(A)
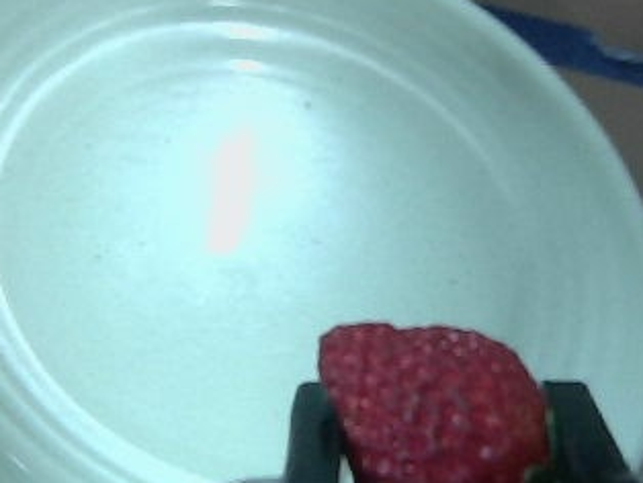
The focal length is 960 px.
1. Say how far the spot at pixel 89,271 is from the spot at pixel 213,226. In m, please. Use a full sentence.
The actual distance between the spot at pixel 89,271 and the spot at pixel 213,226 is close to 0.037 m.
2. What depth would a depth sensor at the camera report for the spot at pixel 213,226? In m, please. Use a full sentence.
The scene depth at the spot at pixel 213,226 is 0.234 m.
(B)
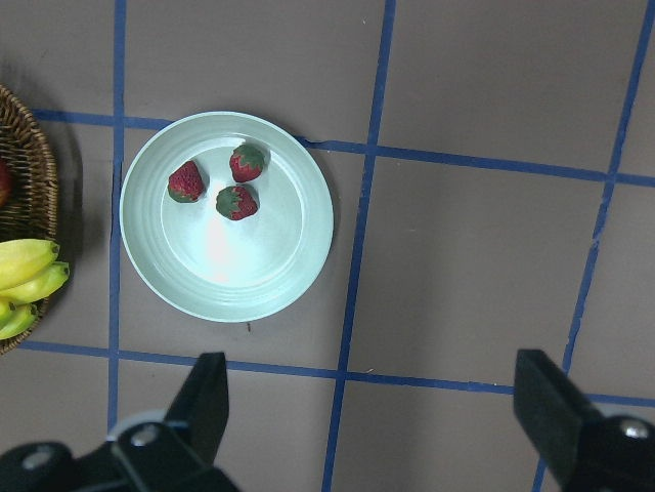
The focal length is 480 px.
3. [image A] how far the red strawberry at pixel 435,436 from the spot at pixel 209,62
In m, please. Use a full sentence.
The Euclidean distance from the red strawberry at pixel 435,436 to the spot at pixel 209,62 measures 0.110 m.
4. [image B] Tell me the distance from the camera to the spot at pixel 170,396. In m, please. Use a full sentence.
In camera coordinates, the spot at pixel 170,396 has a depth of 0.511 m.
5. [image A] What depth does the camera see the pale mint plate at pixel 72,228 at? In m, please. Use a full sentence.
The image puts the pale mint plate at pixel 72,228 at a depth of 0.241 m.
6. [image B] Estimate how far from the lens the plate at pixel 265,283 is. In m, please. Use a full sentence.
The distance between the lens and the plate at pixel 265,283 is 0.477 m.
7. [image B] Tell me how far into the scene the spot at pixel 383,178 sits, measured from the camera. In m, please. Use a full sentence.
The camera is separated from the spot at pixel 383,178 by 0.467 m.
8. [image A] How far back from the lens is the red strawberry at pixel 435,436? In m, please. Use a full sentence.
Along the camera's viewing axis, the red strawberry at pixel 435,436 is 0.134 m out.
